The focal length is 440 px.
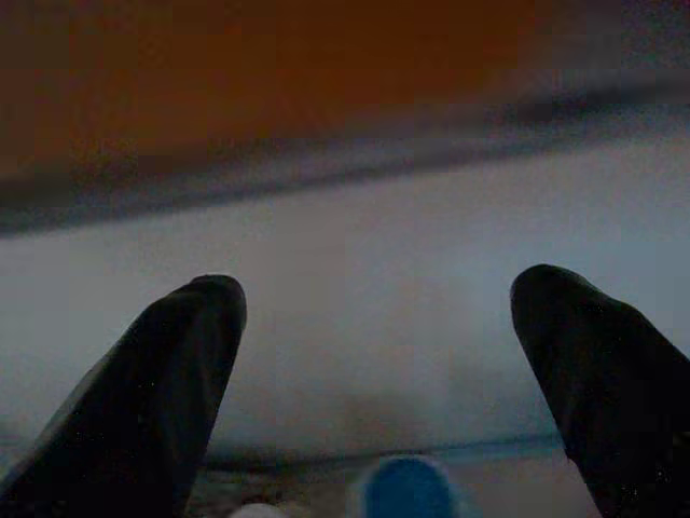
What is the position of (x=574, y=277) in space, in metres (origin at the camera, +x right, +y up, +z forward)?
(0.046, -0.003, 0.089)

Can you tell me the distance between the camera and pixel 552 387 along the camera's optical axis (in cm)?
8.7

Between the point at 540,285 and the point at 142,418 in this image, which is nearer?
the point at 142,418

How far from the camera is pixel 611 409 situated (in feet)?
0.227

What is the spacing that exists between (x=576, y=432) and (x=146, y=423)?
71 millimetres

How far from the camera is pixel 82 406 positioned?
59 mm

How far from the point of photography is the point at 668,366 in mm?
64

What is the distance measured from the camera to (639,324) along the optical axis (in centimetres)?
7.1

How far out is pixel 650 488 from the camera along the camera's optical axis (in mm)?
62

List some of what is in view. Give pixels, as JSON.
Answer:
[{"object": "round blue cap", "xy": [401, 488]}]

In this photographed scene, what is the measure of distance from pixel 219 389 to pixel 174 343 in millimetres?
20

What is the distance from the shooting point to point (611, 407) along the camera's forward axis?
0.069m

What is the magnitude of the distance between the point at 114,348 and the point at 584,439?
80 mm

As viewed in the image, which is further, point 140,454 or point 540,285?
point 540,285

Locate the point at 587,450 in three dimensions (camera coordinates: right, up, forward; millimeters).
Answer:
(41, -32, 75)

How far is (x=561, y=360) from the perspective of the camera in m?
0.083
